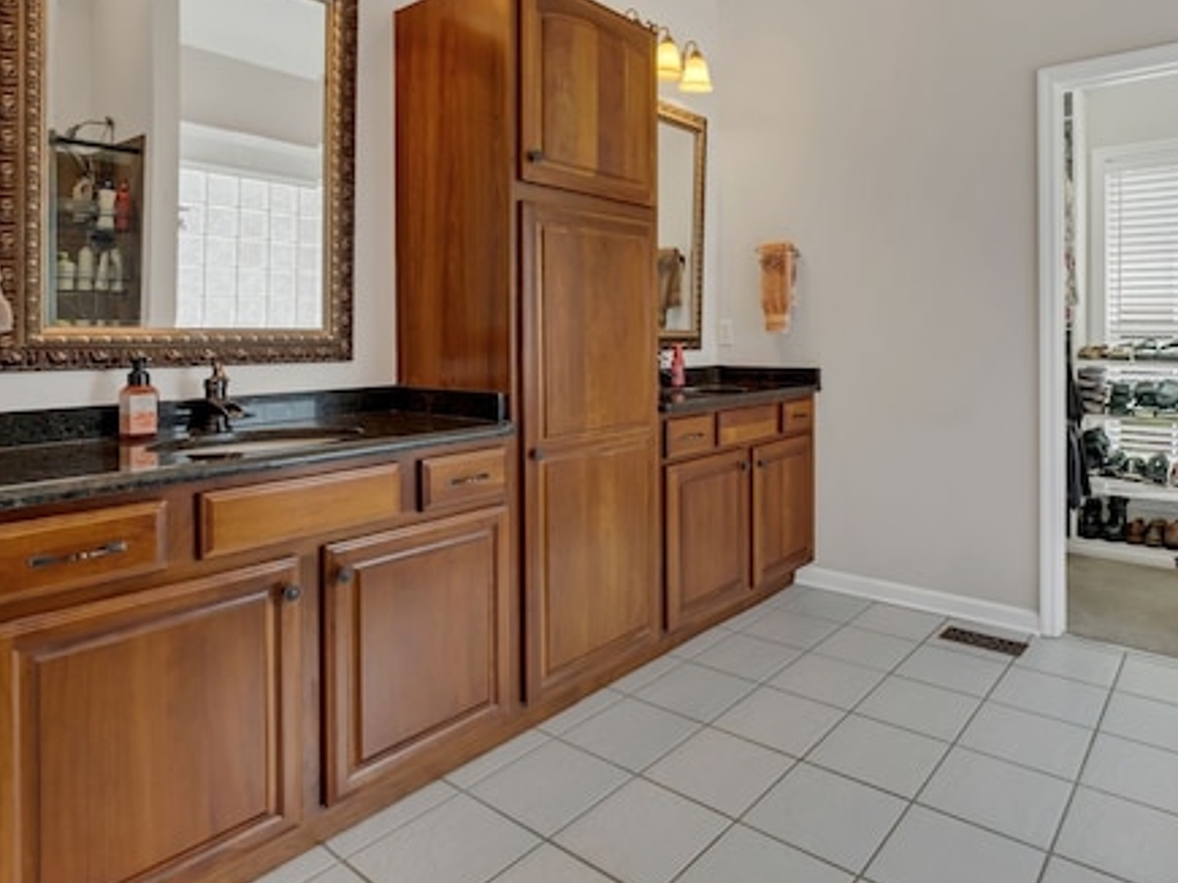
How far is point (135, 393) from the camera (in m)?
1.816
